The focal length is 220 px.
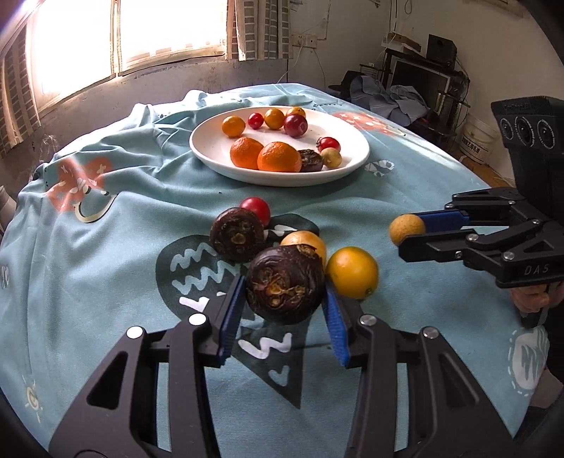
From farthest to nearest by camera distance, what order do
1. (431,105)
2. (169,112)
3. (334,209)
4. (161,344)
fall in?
1. (431,105)
2. (169,112)
3. (334,209)
4. (161,344)

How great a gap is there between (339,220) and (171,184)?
193mm

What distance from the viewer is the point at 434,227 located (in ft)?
0.439

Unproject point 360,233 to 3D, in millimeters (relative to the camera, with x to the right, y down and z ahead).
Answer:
(76, 9, 201)

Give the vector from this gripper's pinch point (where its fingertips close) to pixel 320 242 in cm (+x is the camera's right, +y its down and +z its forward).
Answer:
(2.8, -2.1, 2.5)

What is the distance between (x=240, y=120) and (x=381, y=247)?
27.8 centimetres

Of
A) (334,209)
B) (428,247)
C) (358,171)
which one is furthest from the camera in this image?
(358,171)

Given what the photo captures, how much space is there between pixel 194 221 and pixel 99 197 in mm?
169

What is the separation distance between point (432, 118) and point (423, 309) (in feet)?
3.721

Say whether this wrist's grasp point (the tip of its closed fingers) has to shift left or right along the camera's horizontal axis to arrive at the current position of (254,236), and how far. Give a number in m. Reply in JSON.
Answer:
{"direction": "left", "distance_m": 0.021}

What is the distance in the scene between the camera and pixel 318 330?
136 mm

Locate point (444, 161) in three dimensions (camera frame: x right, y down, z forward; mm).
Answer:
(334, -128, 340)

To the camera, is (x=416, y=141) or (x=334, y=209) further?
(x=416, y=141)

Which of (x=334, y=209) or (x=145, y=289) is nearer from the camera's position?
(x=145, y=289)

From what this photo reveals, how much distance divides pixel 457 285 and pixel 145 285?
0.922 feet

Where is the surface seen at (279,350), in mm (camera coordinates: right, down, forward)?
(-2, 83, 125)

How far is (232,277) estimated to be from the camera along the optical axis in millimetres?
165

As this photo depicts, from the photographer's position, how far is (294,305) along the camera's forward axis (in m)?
0.101

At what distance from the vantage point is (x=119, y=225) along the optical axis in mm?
188

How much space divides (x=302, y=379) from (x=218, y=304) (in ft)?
0.253

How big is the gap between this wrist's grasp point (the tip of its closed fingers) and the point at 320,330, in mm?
49

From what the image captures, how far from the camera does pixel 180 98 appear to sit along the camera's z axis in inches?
33.90

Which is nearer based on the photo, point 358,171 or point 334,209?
point 334,209

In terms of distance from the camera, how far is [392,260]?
0.180m

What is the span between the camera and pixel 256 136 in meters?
0.334

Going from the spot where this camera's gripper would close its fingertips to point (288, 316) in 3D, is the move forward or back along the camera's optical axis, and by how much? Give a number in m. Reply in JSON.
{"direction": "back", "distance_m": 0.028}

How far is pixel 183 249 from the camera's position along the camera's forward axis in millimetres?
172
